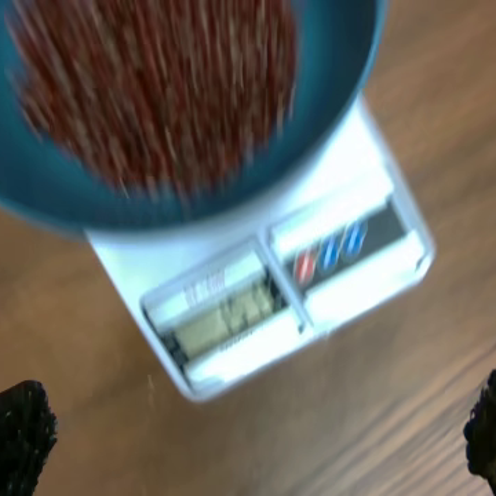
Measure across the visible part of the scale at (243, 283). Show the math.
Physical size ~ 15.4 cm
Edge pixels: (137, 322), (407, 187)
Size in pixels = sqrt((407 - 137)**2 + (322 - 187)**2) = 302 px
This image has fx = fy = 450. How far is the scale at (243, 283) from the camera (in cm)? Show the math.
Depth = focal length * physical size / size in pixels = 450 * 15.4 / 302 = 22.9 cm
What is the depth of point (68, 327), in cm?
24.6
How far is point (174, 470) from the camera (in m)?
0.25
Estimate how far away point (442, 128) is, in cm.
24.5
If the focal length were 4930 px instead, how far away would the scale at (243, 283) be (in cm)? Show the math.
Depth = focal length * physical size / size in pixels = 4930 * 15.4 / 302 = 251.4 cm
